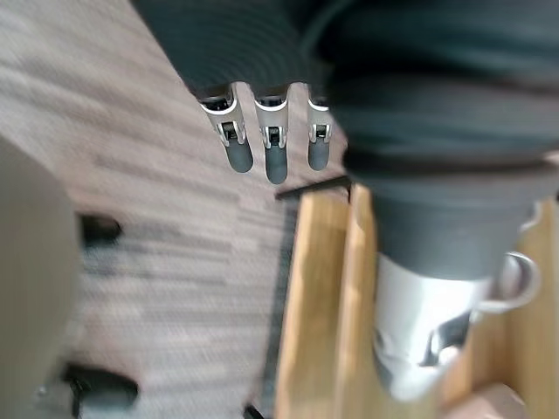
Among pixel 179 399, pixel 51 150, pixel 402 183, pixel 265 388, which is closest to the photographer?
pixel 402 183

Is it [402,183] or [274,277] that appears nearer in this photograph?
[402,183]

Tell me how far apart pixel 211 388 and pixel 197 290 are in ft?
0.74

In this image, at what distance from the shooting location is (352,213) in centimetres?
52.4

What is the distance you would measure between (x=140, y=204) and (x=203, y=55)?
0.55m

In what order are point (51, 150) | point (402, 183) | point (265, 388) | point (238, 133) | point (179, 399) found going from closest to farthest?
1. point (402, 183)
2. point (238, 133)
3. point (51, 150)
4. point (179, 399)
5. point (265, 388)

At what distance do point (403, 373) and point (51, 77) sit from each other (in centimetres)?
66.3

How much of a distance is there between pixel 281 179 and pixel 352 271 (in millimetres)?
367

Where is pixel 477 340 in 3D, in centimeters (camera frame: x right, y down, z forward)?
(26.0, 17.1, 36.3)

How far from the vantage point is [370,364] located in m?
0.46

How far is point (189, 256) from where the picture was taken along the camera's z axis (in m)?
0.59

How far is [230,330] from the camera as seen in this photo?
2.074 ft

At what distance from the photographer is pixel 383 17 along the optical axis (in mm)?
46

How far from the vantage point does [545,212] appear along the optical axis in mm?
445

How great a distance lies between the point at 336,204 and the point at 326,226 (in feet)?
0.22

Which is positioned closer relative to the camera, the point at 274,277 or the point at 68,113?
the point at 68,113

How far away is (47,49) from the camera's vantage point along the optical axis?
18.25 inches

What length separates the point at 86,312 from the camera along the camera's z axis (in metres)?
0.48

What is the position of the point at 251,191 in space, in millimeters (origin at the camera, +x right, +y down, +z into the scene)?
(-92, -65, 687)

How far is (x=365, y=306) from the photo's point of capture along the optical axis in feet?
1.57

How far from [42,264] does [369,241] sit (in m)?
0.46

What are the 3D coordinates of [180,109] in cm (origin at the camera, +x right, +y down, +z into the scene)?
(-23.9, -23.9, 59.2)

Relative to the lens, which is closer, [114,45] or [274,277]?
[114,45]
